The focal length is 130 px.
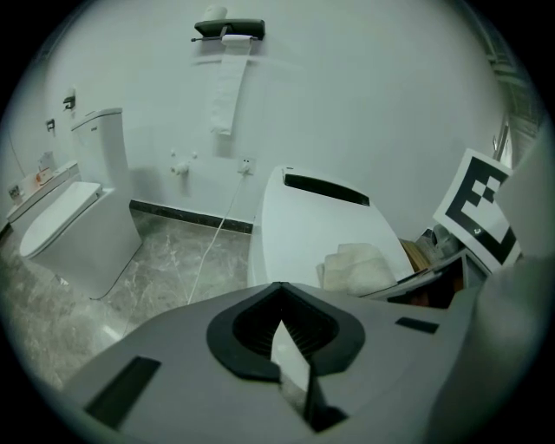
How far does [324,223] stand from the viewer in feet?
0.866

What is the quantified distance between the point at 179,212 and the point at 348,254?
99.2cm

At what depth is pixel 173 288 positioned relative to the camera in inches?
18.67

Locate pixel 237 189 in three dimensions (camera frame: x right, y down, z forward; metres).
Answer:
(-0.223, -0.170, 0.679)

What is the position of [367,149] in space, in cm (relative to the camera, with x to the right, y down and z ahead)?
(43.4, -35.0, 52.2)

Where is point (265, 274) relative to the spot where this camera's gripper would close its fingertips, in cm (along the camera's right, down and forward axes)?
(-2.5, 1.9, 5.8)

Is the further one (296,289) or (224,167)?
(224,167)

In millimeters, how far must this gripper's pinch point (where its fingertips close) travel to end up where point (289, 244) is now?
98

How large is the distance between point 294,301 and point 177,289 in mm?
674

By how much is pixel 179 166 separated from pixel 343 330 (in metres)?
0.793

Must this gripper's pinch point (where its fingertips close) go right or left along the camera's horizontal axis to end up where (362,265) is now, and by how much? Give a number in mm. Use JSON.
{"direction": "right", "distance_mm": 90}

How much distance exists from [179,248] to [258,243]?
27.46 inches

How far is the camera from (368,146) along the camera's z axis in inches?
20.12

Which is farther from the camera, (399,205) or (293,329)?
(399,205)

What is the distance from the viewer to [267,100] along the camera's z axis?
427 millimetres

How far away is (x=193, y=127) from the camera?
477mm

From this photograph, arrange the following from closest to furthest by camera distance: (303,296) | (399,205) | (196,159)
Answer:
(303,296) → (196,159) → (399,205)

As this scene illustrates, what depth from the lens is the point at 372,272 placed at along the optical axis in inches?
4.77

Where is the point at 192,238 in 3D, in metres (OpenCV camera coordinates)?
(-0.529, 0.106, 0.723)

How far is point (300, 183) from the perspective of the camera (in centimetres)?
33.7

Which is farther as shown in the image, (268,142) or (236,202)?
(236,202)

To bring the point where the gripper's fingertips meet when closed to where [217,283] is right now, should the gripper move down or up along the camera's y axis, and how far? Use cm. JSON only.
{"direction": "down", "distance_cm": 24.6}

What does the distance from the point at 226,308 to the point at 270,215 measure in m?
0.189

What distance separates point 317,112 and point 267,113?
213 millimetres

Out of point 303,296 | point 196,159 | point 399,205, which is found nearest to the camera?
point 303,296

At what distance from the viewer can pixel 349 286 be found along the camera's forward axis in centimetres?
12.6

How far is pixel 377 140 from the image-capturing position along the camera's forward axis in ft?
1.603
